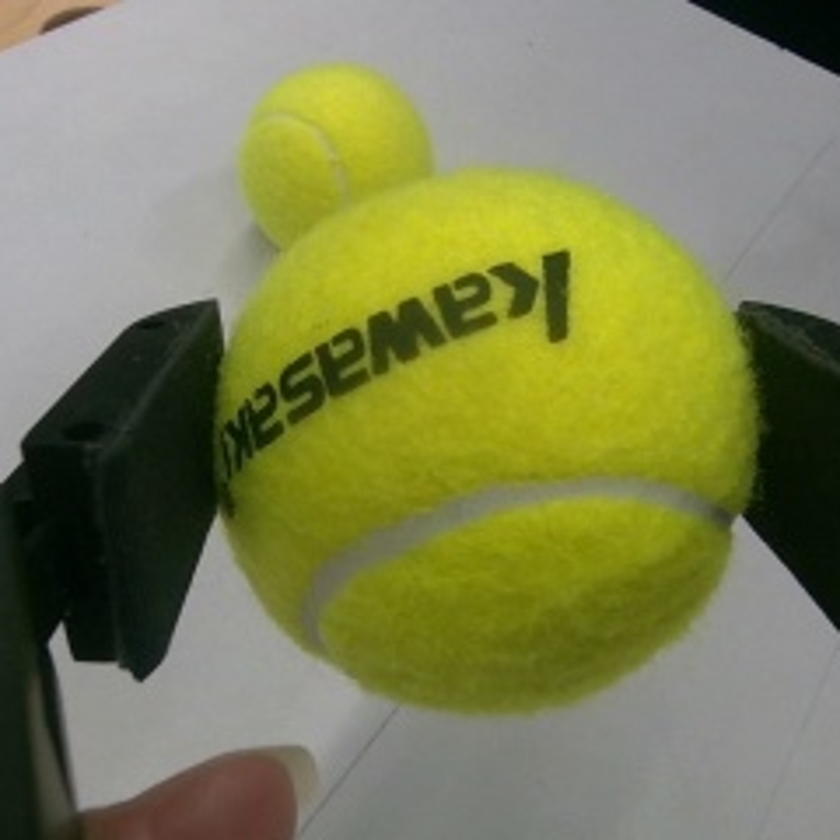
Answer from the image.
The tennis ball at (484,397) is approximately 66 mm in width.
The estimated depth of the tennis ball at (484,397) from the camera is 79 mm.
